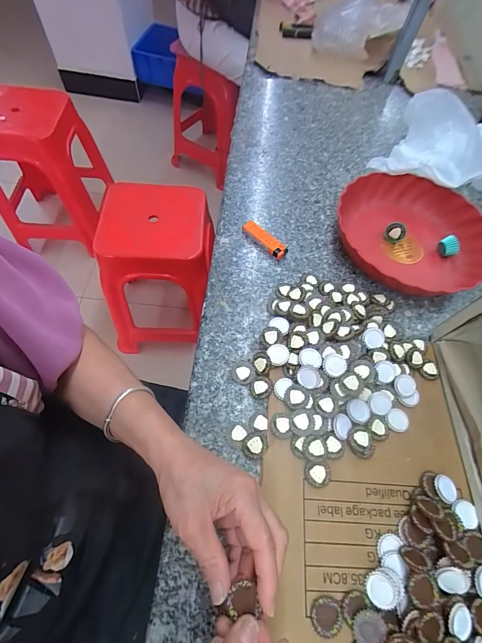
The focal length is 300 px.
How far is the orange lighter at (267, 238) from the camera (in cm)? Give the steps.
Opposite edges: (244, 224), (284, 255)
Real span ≈ 8.0 cm
Span in pixels = √((284 - 244)² + (255 - 224)²) = 51 px
Depth = focal length · real span / span in pixels = 300 · 8.0 / 51 = 47.1 cm
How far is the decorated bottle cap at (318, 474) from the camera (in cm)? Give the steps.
Opposite edges: (316, 461), (316, 488)
Real span ≈ 2.8 cm
Span in pixels = 488 - 461 = 27 px
Depth = focal length · real span / span in pixels = 300 · 2.8 / 27 = 31.1 cm
